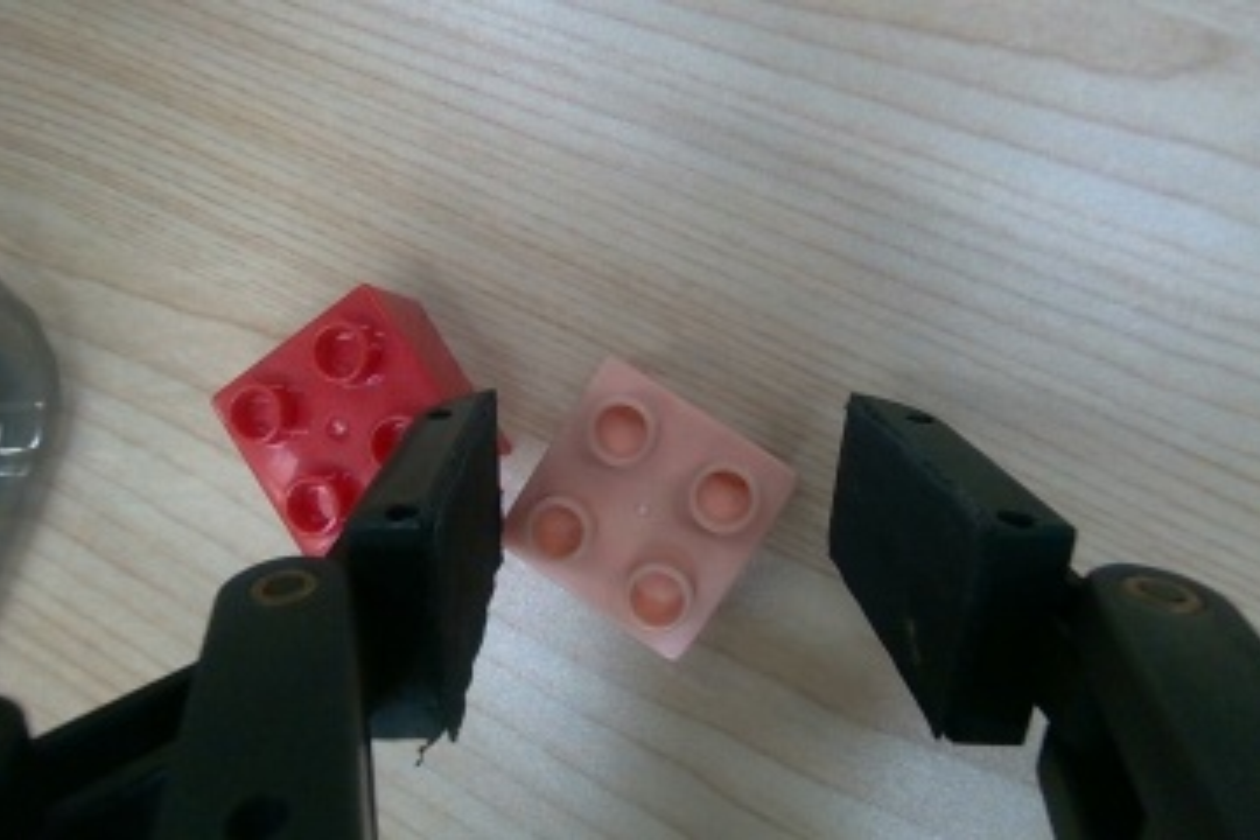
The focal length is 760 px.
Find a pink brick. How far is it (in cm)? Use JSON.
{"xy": [652, 498], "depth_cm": 10.6}
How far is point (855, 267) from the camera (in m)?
0.119
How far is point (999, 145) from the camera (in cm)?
11.5
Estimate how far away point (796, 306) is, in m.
0.121
